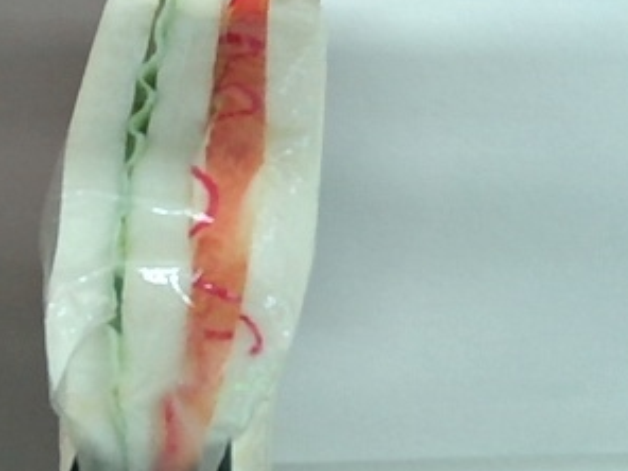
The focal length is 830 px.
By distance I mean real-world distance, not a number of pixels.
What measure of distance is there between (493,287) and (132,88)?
229 mm

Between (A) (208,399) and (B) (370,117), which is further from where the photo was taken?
(B) (370,117)

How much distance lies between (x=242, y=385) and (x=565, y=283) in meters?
0.246

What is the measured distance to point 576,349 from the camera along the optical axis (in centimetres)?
36.4

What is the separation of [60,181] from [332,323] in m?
0.210

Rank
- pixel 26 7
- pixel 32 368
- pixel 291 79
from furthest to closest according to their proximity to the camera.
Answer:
pixel 32 368
pixel 26 7
pixel 291 79

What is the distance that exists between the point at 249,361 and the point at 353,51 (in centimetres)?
19.1

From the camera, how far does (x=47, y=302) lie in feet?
0.430

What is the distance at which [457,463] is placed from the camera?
378 mm

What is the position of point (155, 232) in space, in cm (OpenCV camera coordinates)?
(-2.6, -0.1, 13.1)

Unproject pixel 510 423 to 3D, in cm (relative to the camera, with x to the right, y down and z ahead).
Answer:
(8.4, 8.1, 37.4)

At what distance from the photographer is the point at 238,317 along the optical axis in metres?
0.132

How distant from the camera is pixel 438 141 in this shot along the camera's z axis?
319 millimetres

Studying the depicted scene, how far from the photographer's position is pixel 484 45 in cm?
30.7

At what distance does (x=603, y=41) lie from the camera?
0.313 meters

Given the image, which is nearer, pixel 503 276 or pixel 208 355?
pixel 208 355

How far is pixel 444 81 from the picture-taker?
310 millimetres

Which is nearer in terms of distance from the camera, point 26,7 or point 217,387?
point 217,387

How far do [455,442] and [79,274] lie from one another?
277mm

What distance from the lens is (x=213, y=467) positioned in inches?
5.30

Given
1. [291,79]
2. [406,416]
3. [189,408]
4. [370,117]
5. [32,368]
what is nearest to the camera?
[189,408]

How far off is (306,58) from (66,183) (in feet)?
0.167

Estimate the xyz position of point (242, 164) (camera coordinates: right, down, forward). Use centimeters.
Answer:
(-1.2, -1.2, 13.8)
